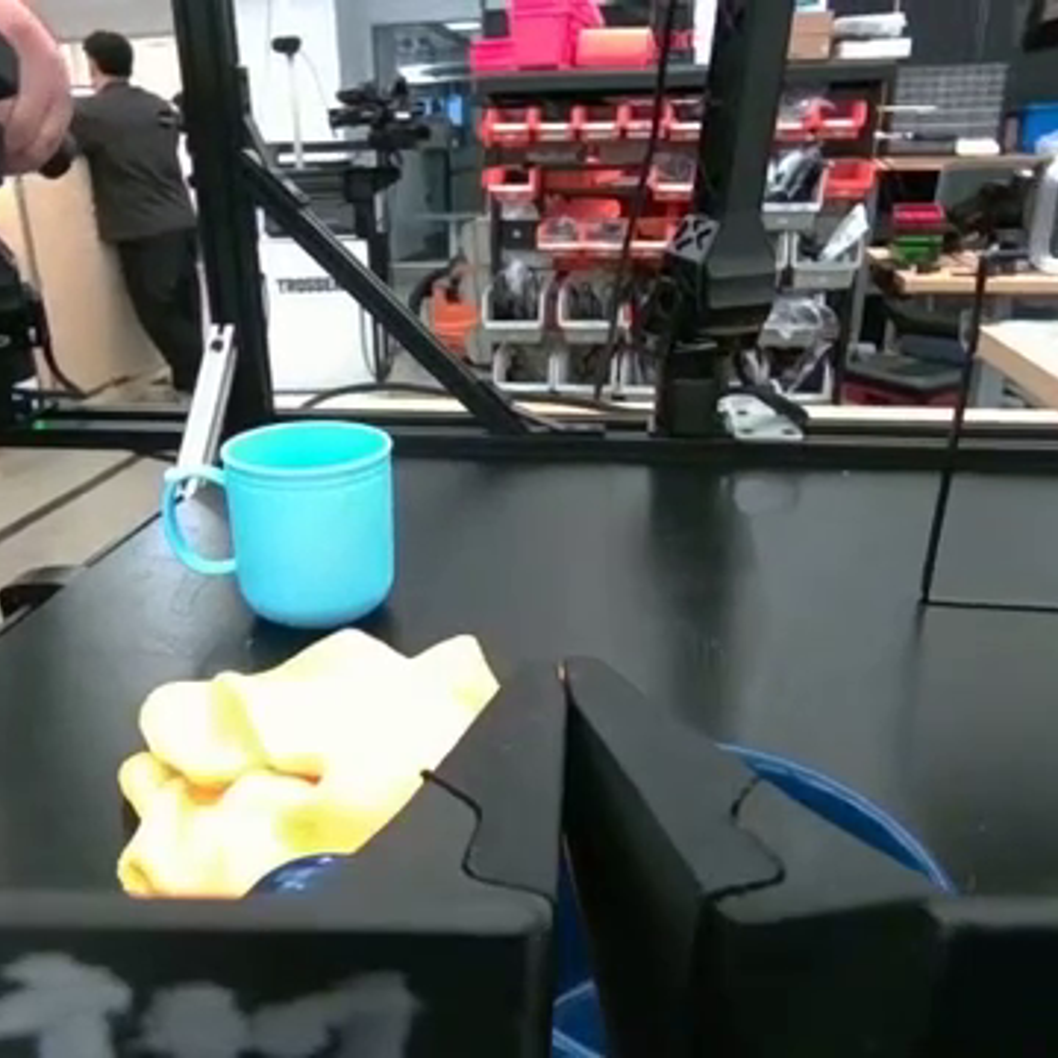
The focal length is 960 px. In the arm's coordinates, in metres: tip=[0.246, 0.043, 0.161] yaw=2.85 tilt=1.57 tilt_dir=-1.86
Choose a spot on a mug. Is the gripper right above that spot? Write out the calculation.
Mug: pixel (304, 480)
Going straight down, the gripper lands: below the image
Gap right in the image ≈ -0.093 m
Gap up in the image ≈ 0.345 m
Image right, in the arm's axes = (cos(yaw), sin(yaw)) = (cos(2.85), sin(2.85)) = (-0.958, 0.287)
Image up, in the arm's axes = (-sin(yaw), cos(yaw)) = (-0.287, -0.958)
Move = gap right × image right + gap up × image up = -0.093 × (-0.958, 0.287) + 0.345 × (-0.287, -0.958) = (-0.010, -0.357) m
Target = tip + move = (0.246, 0.043) + (-0.010, -0.357) = (0.236, -0.314) m
Length of the move = √((-0.010)² + (-0.357)²) = 0.357 m
Lined up (within 0.02 m)? 0.357 ≥ 0.02, so no
